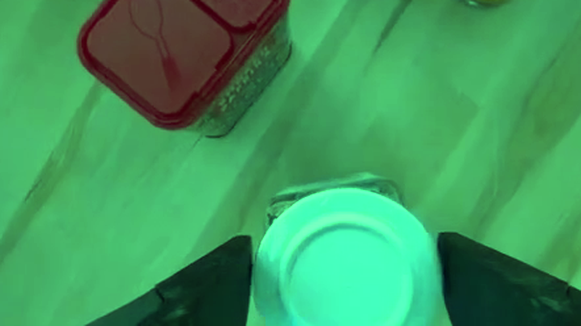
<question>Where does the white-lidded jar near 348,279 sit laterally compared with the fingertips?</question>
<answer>right: 0.1 centimeters</answer>
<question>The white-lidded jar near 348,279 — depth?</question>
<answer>approximately 9.6 centimeters</answer>
